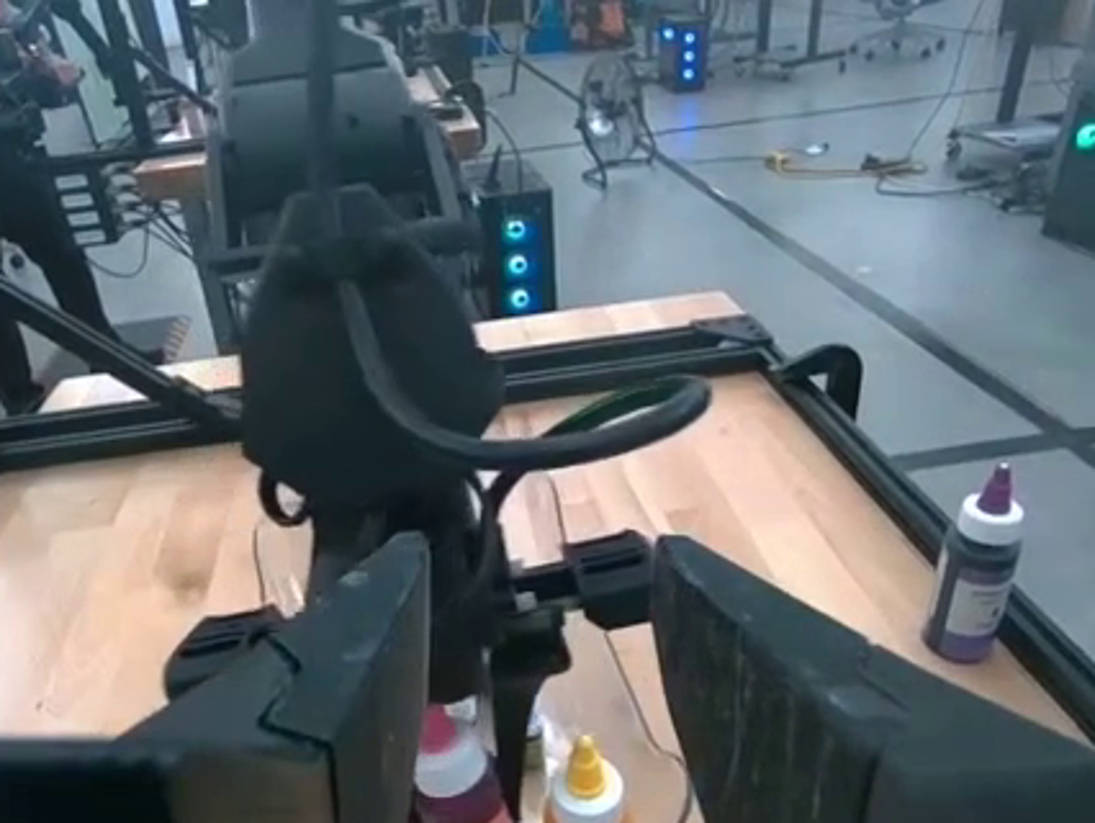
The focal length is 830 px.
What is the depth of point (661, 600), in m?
0.106
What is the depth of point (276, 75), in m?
0.290
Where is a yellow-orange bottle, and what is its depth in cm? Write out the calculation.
Location: (589, 816)
Opposite edges: (546, 807), (622, 795)
Size in the image = √((622 - 546)² + (807 - 795)²) = 77 px
Real size ≈ 2.9 cm
Depth = focal length · real size / size in the image = 830 · 2.9 / 77 = 31.3 cm
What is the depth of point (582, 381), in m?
0.777
